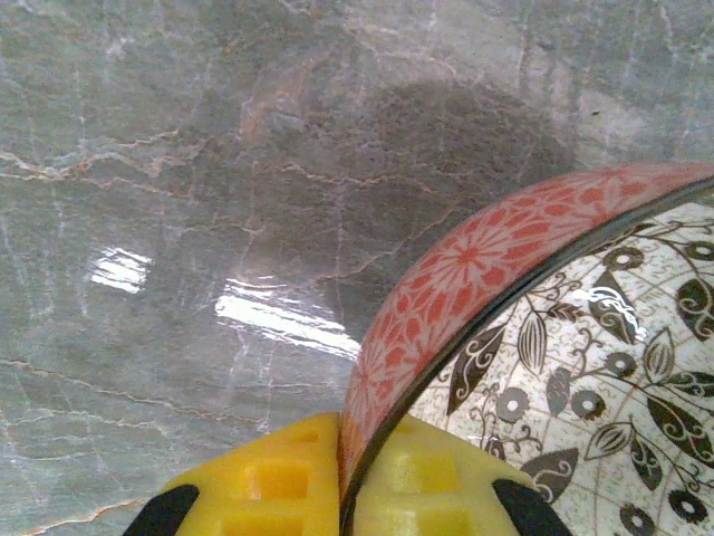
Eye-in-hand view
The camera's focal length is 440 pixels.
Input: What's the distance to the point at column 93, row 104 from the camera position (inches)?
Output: Maybe 3.6 in.
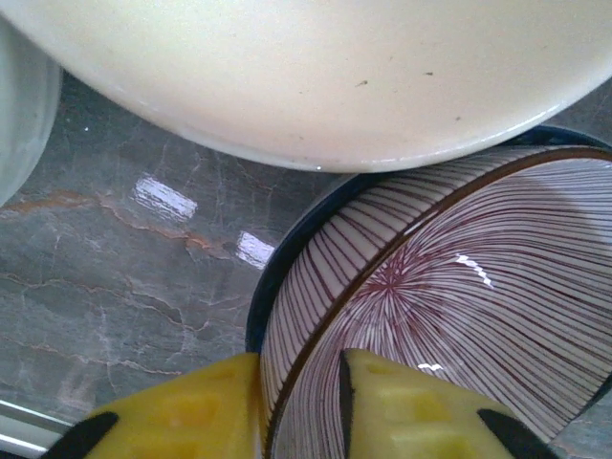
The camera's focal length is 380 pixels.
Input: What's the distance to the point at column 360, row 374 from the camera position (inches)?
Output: Maybe 3.0 in.
